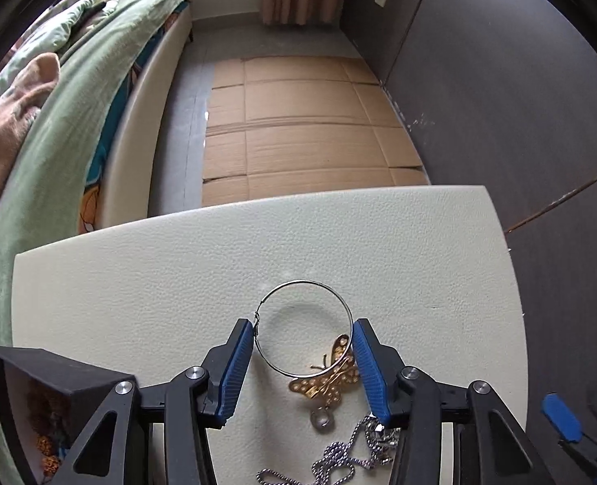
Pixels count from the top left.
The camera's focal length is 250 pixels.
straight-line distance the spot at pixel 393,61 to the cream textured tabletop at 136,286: 105.0 centimetres
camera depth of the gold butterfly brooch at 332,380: 11.5 centimetres
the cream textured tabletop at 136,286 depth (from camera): 12.6 centimetres
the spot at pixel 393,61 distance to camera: 73.0 centimetres
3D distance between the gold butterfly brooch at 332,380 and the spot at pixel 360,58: 128.1 centimetres
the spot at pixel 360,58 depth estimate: 93.2 centimetres
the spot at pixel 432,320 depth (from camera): 13.3 centimetres
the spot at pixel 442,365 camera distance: 12.3 centimetres
